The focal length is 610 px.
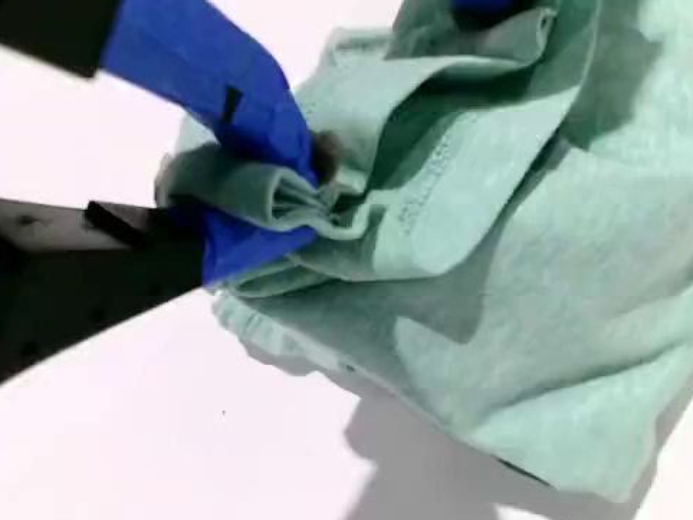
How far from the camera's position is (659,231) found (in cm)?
11.5

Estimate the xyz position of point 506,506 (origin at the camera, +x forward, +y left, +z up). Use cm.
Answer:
(14.6, -3.7, -6.2)

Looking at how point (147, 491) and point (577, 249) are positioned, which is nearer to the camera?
point (577, 249)

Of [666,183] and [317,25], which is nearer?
[666,183]

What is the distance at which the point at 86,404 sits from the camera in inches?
9.42

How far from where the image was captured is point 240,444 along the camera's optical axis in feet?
0.64

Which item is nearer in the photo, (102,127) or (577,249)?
(577,249)

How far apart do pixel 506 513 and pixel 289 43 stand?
0.568 ft

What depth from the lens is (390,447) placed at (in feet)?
0.54

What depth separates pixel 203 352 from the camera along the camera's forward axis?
0.21 metres

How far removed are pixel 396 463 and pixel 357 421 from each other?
0.02m

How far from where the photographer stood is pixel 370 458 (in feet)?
0.55

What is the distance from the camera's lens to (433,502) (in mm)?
156

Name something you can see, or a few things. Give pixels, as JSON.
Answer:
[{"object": "tshirt", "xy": [560, 279]}]

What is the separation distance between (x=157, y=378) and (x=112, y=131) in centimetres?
11.9

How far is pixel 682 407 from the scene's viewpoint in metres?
0.13

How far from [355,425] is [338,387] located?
0.01 metres

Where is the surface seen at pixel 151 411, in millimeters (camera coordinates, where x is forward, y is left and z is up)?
(220, 67, -57)
